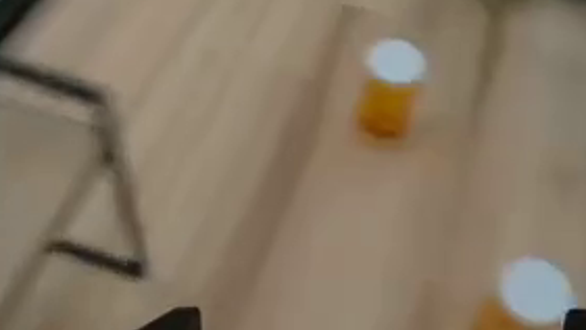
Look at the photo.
Measured from the camera, the point at (353,276) is 47.1 cm away.
In this image, the depth of the point at (40,197) is roughly 31.8 cm.
The camera sees the point at (147,186) at a depth of 50.4 cm.
The actual distance between the point at (103,316) and the point at (147,186) is close to 10.5 cm.
